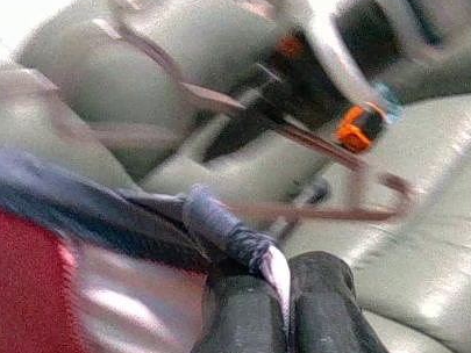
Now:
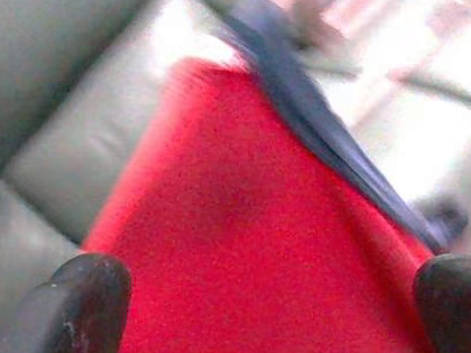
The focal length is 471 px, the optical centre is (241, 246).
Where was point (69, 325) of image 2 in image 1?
on the gripper
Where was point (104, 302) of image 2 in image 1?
on the gripper
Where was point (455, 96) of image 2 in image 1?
[408, 325]
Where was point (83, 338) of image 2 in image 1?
on the gripper
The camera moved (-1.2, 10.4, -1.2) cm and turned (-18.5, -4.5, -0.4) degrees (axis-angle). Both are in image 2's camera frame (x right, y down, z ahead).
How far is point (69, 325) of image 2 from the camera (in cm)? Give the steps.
In image 1: it moves with the camera, so can't triangulate
Depth: about 6.7 cm
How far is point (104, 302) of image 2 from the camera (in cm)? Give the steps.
In image 1: it moves with the camera, so can't triangulate
Depth: about 8.3 cm
